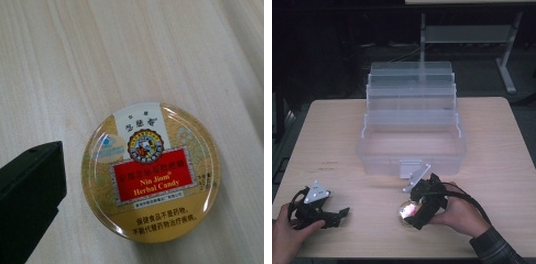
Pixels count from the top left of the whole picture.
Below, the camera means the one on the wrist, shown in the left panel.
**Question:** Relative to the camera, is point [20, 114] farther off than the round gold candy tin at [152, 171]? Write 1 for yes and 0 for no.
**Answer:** 1

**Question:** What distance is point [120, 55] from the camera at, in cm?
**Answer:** 16.1 centimetres.

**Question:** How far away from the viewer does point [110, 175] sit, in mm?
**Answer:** 122 millimetres.

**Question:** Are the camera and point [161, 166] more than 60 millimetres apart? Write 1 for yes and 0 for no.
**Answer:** 1

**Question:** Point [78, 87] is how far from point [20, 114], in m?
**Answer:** 0.040 metres.

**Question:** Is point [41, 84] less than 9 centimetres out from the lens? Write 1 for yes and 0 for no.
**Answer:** 0

